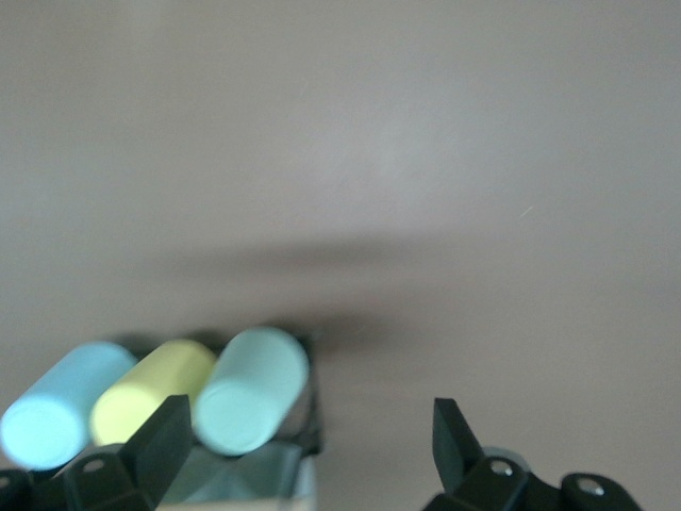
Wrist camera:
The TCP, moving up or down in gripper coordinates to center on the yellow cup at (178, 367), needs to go 46 mm down.
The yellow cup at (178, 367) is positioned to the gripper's left.
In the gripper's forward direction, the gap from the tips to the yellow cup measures 156 mm.
